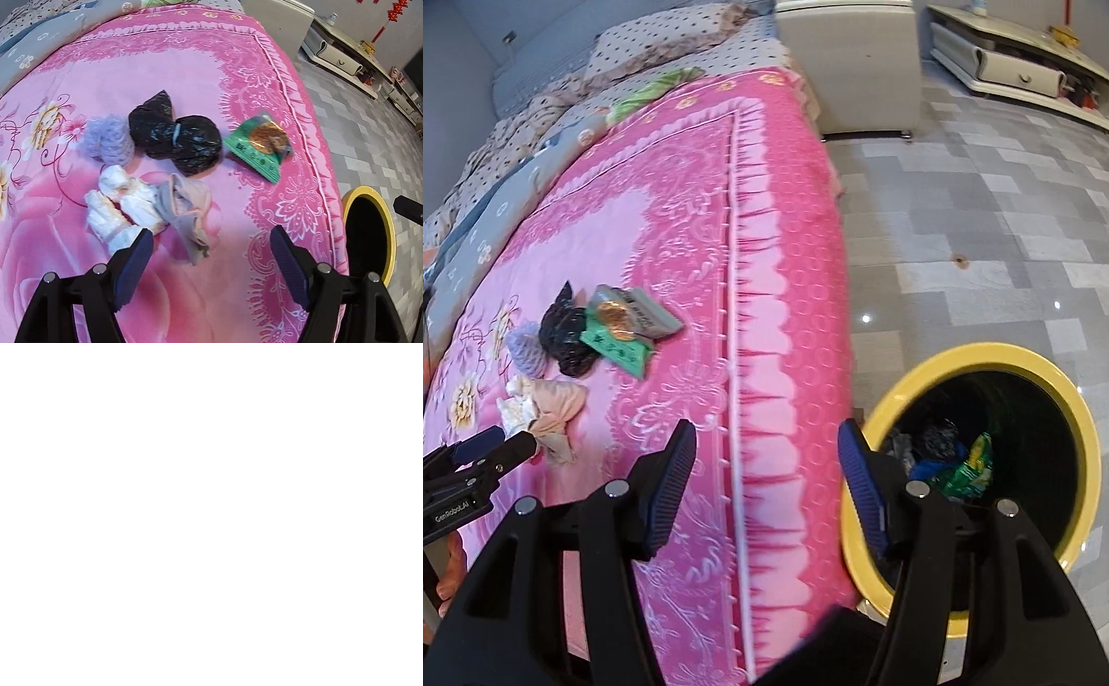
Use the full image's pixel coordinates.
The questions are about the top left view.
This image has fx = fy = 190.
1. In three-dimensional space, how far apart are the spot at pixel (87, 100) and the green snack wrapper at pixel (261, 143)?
I get 27.2cm.
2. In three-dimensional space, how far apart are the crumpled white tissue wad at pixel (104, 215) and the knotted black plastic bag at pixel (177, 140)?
I get 10.4cm.
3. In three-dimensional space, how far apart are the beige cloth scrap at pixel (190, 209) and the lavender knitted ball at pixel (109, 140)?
I get 10.5cm.
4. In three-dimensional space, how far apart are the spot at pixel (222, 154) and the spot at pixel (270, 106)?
I get 12.4cm.
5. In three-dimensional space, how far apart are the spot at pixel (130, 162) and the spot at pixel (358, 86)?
I get 264.1cm.
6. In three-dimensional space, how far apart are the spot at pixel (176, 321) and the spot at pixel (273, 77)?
I get 39.7cm.
